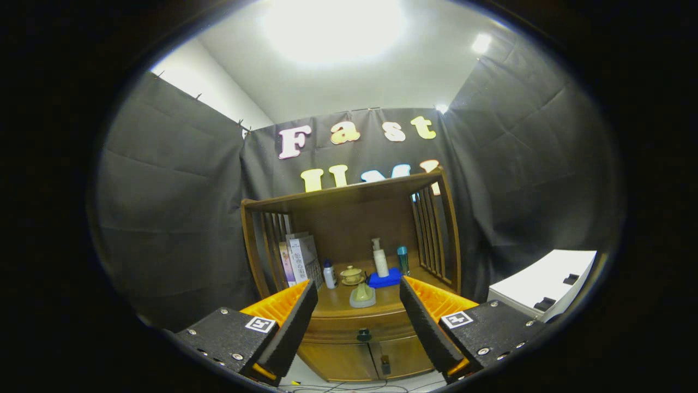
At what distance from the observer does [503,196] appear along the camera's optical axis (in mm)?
839

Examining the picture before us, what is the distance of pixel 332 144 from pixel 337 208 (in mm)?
919

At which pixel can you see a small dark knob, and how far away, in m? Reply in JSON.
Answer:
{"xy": [362, 334], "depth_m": 0.347}

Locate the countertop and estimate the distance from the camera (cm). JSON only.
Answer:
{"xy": [335, 303], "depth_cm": 47.3}

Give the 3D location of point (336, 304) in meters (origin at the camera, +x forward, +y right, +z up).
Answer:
(0.464, -0.053, -0.352)

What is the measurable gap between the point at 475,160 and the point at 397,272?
1.11 m

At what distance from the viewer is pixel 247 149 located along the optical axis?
1.24 m

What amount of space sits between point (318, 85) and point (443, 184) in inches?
102.85

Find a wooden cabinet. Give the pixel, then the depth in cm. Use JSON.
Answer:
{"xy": [349, 256], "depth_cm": 73.2}

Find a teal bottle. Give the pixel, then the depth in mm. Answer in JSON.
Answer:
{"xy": [403, 260], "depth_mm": 626}

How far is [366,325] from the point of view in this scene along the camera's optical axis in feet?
1.19

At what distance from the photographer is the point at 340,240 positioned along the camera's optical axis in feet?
2.44

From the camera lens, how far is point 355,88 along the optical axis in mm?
2127

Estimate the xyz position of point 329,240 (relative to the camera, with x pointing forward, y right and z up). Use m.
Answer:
(0.747, -0.108, -0.183)

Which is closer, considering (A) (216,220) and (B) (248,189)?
(A) (216,220)

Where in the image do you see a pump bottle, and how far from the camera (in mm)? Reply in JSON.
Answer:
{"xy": [380, 258], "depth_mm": 642}

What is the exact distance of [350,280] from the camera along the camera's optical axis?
59.8 cm

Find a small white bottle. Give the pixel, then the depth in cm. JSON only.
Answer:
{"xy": [329, 274], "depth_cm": 59.0}

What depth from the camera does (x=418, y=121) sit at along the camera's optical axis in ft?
5.07

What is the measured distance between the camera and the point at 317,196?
18.25 inches

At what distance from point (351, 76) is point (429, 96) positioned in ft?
4.18

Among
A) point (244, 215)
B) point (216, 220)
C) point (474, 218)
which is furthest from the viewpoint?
point (474, 218)

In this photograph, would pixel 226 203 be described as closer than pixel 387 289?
No
